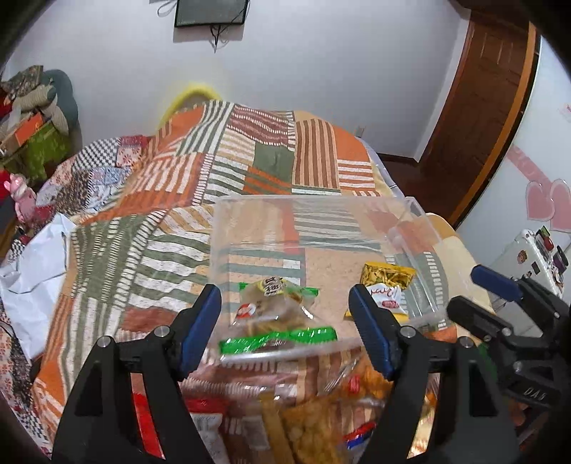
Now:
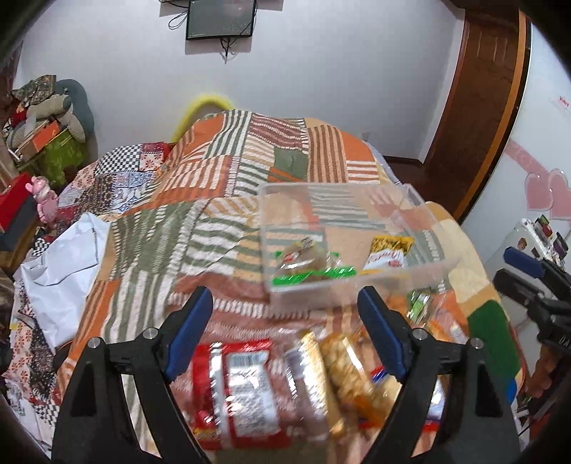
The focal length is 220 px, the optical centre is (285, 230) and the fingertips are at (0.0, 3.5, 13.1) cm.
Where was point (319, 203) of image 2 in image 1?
[302, 214]
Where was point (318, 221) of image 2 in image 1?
[298, 239]
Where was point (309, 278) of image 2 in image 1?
[268, 345]
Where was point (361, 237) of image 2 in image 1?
[350, 262]
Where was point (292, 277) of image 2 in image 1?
[246, 340]
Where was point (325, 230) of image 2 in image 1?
[305, 253]
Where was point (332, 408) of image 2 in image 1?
out of view
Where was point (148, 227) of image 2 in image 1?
[101, 244]
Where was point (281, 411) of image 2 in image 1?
out of view
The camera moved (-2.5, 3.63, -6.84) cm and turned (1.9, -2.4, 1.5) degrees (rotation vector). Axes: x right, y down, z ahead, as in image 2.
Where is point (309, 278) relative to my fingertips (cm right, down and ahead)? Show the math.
Same point in image 1: (268, 345)
Lens distortion: too large to triangulate
Estimated depth ≈ 19.7 cm
Right of the camera = (x − centre x) × depth ÷ focal length = (309 − 285) × 19.7 ÷ 220 = 2.1 cm
Down from the camera = (y − centre y) × depth ÷ focal length = (278 − 230) × 19.7 ÷ 220 = 4.3 cm
Offset = (right, down, depth) − fingertips = (2.1, 4.3, 19.7) − (0.0, 3.5, 13.1) = (2.1, 0.8, 6.6) cm
Would closing now pinch that exact spot? no
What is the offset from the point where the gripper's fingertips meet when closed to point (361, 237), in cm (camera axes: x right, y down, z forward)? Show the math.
Same point in image 1: (350, 262)
Lens distortion: small
Without the rotation = (350, 262) rotated by (-1.9, 2.4, -1.5) degrees = (361, 268)
Disparity in y = 268 − 237 = 31 px
Pixels from centre = 268 − 230 = 38 px
Depth = (focal length × move down − pixels from centre × move ahead) ÷ disparity = (220 × 3.63 − 38 × (-6.84)) ÷ 31 = (798.6 − (-259.92)) ÷ 31 = 1058.52 ÷ 31 = 34.1 cm
Right of the camera ≈ 12.3 cm
Down from the camera ≈ 1.0 cm
Offset = (right, down, depth) − fingertips = (12.3, 1.0, 34.1) − (0.0, 3.5, 13.1) = (12.3, -2.5, 21.0) cm
Would closing now pinch that exact spot? no
